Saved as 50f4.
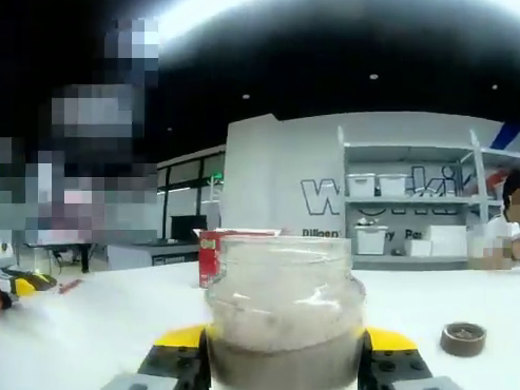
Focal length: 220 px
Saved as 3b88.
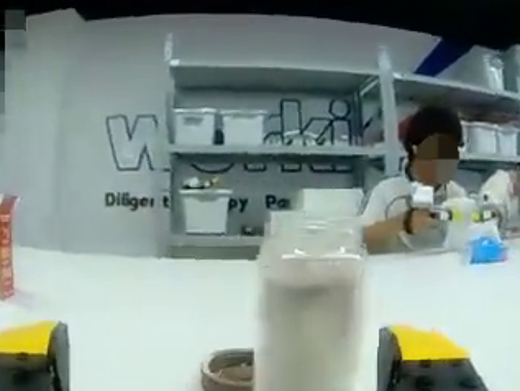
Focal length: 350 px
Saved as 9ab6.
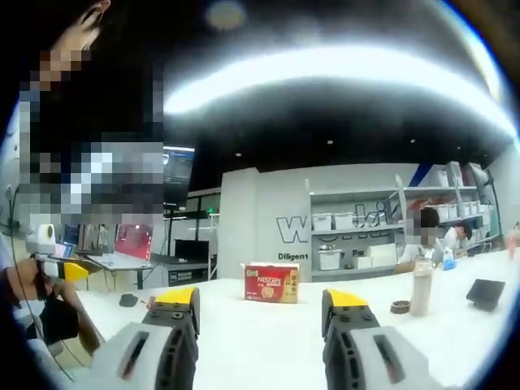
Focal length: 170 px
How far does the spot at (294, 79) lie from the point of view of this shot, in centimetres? 144.0 cm
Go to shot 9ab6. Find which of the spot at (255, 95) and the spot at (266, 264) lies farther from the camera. the spot at (255, 95)
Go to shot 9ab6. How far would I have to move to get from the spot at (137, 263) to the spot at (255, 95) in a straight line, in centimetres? 198.1 cm
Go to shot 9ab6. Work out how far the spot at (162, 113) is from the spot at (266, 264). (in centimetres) 229.7 cm
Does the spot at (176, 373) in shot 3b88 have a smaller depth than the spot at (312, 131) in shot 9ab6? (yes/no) yes
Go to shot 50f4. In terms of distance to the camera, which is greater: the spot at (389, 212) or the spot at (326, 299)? the spot at (389, 212)
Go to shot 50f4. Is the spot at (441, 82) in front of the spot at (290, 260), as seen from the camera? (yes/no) no
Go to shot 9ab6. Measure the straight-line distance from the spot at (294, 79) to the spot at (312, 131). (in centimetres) 95.7 cm
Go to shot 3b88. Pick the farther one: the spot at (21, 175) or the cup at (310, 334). the spot at (21, 175)
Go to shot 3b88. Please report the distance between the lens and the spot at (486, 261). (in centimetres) 78.8 cm
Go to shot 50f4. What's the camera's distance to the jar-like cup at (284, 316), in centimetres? 6.6 cm
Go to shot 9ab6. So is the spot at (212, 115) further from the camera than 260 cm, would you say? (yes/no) no
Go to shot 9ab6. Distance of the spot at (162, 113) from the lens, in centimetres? 174.4 cm
